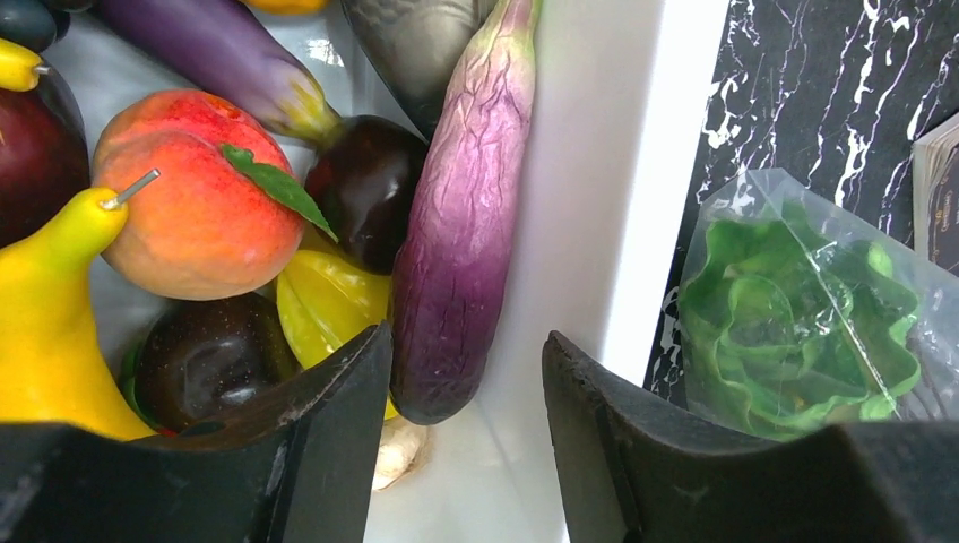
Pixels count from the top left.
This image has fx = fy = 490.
1. From the jaws, how far left or right is the purple eggplant located at [450, 268] in m?
0.005 m left.
2. Along the approach vector, what's the offset from the TCP to the purple eggplant located at [450, 268] in m?
0.025 m.
